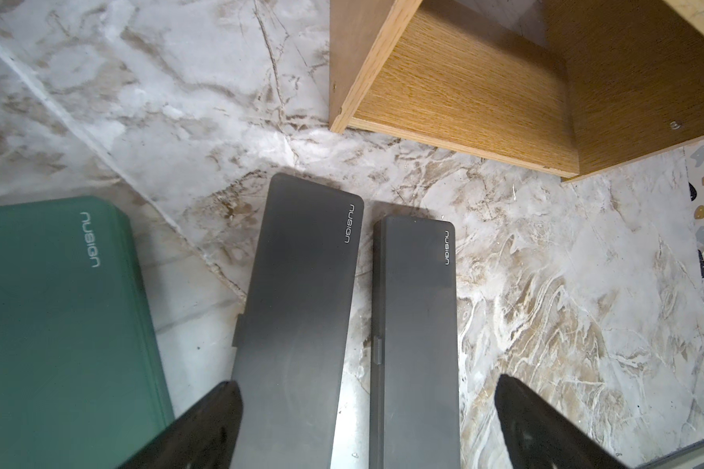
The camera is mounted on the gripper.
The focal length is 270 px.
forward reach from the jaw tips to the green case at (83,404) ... 2 cm.
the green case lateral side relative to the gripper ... Left.
